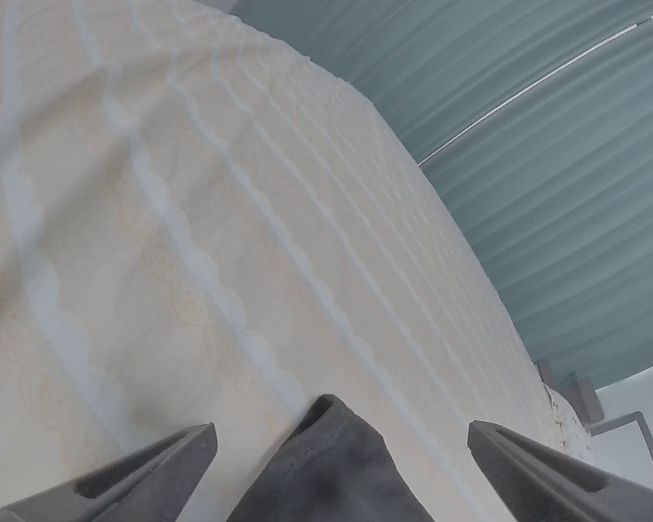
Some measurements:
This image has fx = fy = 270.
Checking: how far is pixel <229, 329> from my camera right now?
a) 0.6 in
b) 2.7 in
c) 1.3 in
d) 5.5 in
d) 5.5 in

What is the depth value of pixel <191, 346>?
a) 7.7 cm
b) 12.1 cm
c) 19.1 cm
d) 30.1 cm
b) 12.1 cm

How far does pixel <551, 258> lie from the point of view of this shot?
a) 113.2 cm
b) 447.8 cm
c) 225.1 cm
a) 113.2 cm

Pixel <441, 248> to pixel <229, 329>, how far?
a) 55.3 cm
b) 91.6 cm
a) 55.3 cm

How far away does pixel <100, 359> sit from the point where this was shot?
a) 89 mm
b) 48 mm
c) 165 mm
a) 89 mm

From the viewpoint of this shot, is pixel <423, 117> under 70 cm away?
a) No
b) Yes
a) No

